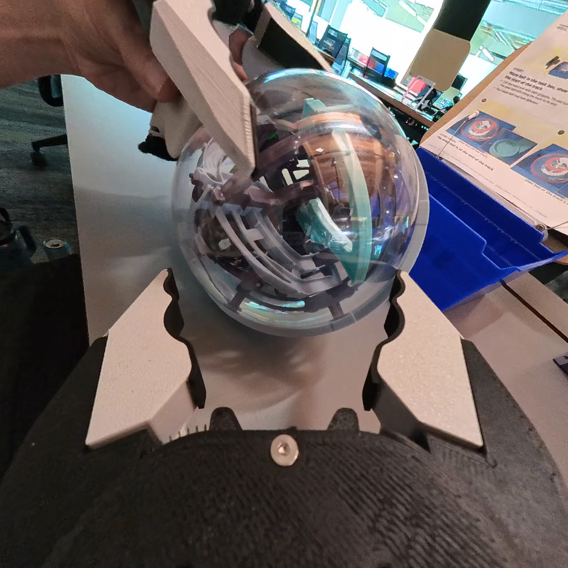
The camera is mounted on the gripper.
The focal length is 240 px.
Depth-wise, the surface at column 34, row 154 exceeds the surface at column 397, row 138 by 1.040 meters.
The surface at column 331, row 519 is at a depth of 0.041 meters.
From where the picture was taken, the surface at column 28, row 430 is about 0.160 meters away.
Of the surface at column 411, row 464 and the surface at column 330, row 68, the more distant from the viewpoint is the surface at column 330, row 68.
The distance from the camera to the surface at column 445, row 30 is 1.442 meters.
The distance of the surface at column 331, row 519 from the surface at column 397, row 138 is about 0.145 meters.
